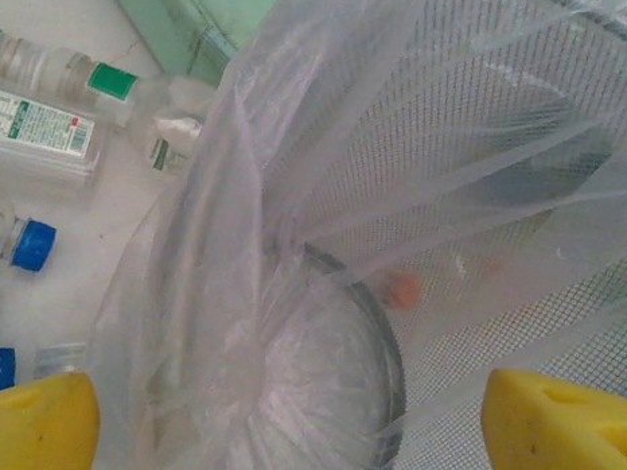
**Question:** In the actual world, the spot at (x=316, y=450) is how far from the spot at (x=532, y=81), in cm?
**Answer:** I'd say 29.0 centimetres.

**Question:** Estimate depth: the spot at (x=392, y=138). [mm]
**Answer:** It's 254 millimetres away.

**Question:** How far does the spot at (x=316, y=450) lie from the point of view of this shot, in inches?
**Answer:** I'd say 15.3 inches.

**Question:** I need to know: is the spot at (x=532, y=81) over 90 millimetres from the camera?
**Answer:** Yes.

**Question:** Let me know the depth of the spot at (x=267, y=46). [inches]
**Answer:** Roughly 4.4 inches from the viewpoint.

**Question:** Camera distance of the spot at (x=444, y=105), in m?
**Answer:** That's 0.231 metres.

